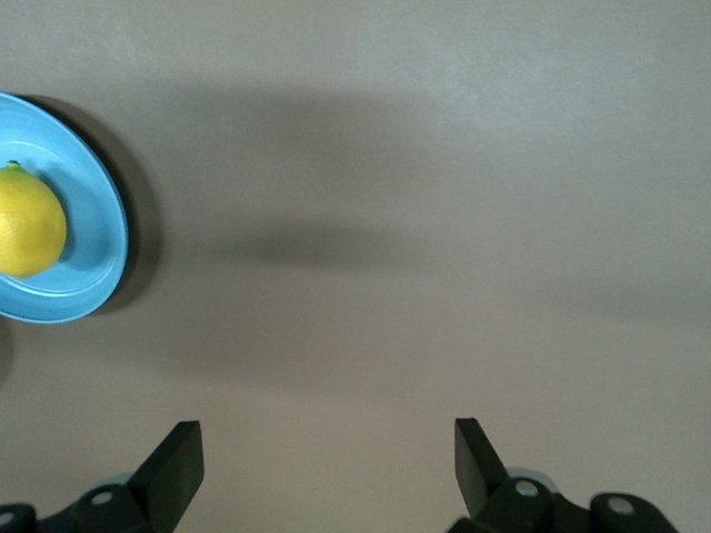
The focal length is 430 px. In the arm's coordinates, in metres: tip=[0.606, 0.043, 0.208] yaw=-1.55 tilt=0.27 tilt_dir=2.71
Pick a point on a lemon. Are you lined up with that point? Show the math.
Lemon: pixel (33, 221)
Spot straight below the gripper: (372, 250)
Offset right in the image ≈ -0.258 m
Offset up in the image ≈ 0.035 m
Image right, in the arm's axes = (cos(yaw), sin(yaw)) = (cos(-1.55), sin(-1.55)) = (0.021, -1.000)
Image up, in the arm's axes = (-sin(yaw), cos(yaw)) = (1.000, 0.021)
Move = offset right · image right + offset up · image up = -0.258 · (0.021, -1.000) + 0.035 · (1.000, 0.021) = (0.030, 0.259) m
New position = tip + move = (0.606, 0.043) + (0.030, 0.259) = (0.636, 0.302) m
Distance to move = √(0.030² + 0.259²) = 0.261 m
Lined up (within 0.02 m)? 0.261 ≥ 0.02, so no
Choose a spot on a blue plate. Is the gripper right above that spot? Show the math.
Blue plate: pixel (72, 289)
Spot straight below the gripper: (372, 250)
Offset right in the image ≈ -0.274 m
Offset up in the image ≈ -0.038 m
Image right, in the arm's axes = (cos(yaw), sin(yaw)) = (cos(-1.55), sin(-1.55)) = (0.021, -1.000)
Image up, in the arm's axes = (-sin(yaw), cos(yaw)) = (1.000, 0.021)
Move = offset right · image right + offset up · image up = -0.274 · (0.021, -1.000) + (-0.038) · (1.000, 0.021) = (-0.044, 0.273) m
New position = tip + move = (0.606, 0.043) + (-0.044, 0.273) = (0.562, 0.316) m
Distance to move = √((-0.044)² + 0.273²) = 0.277 m
Lined up (within 0.02 m)? 0.277 ≥ 0.02, so no
